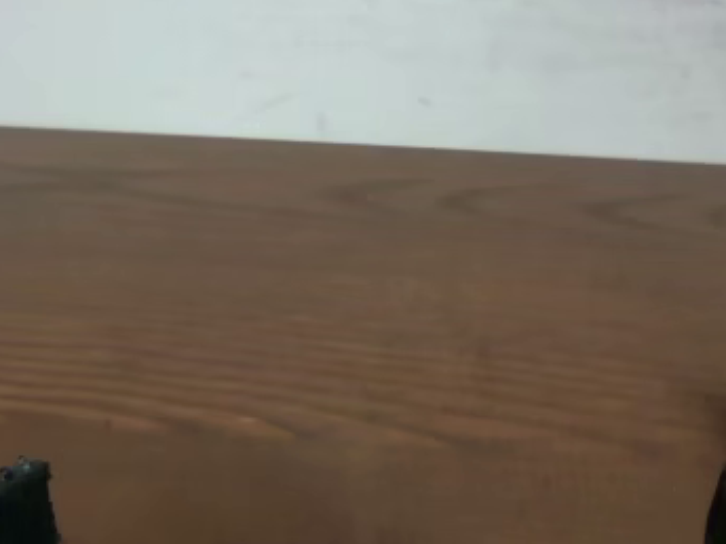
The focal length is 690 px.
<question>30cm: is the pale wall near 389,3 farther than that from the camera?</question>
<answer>yes</answer>
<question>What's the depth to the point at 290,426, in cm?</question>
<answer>33.2cm</answer>
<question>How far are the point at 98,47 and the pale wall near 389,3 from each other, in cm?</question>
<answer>25.1cm</answer>
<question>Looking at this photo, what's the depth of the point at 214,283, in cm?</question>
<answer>43.1cm</answer>
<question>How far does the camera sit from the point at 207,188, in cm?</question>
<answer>53.6cm</answer>
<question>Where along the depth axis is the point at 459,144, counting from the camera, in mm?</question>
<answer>615mm</answer>
